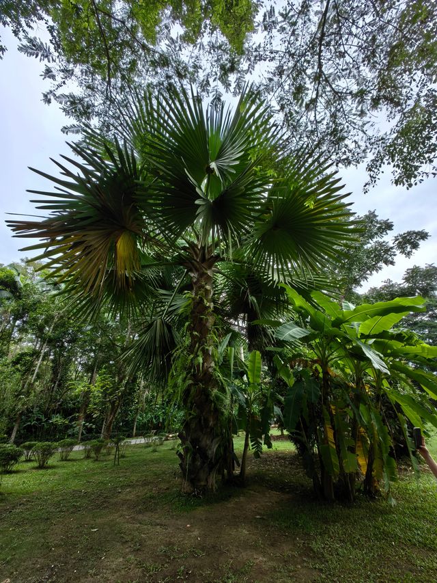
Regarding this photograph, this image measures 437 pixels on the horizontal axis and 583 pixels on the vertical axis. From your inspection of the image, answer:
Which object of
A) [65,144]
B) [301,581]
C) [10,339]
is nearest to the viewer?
[301,581]

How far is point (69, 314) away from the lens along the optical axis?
3.79 m

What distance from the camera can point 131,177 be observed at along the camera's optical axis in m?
3.01

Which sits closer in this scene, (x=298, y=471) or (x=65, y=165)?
(x=65, y=165)

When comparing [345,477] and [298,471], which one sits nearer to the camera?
[345,477]

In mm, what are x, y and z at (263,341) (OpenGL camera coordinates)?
(752, -839, -4312)

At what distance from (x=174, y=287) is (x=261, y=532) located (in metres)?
3.58

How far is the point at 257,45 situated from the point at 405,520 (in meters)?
5.76

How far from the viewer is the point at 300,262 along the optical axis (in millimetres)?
3328

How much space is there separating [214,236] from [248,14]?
9.00ft

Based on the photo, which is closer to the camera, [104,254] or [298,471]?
[104,254]

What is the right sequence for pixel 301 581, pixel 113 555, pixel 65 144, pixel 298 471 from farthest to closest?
pixel 298 471, pixel 65 144, pixel 113 555, pixel 301 581

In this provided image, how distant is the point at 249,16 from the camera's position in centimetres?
318

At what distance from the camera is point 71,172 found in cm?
276

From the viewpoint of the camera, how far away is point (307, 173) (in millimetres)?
3102

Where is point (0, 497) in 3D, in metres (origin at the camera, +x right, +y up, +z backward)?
(-3.17, -2.99, -3.73)

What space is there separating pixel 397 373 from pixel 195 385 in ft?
7.26

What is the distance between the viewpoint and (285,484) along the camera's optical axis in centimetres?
362

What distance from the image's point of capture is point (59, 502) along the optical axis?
3.46 m

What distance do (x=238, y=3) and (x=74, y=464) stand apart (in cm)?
905

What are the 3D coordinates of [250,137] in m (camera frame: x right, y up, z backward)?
(0.38, 1.83, -3.05)

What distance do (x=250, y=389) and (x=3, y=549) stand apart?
9.31 feet

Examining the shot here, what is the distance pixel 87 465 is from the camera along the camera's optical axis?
5.95 m
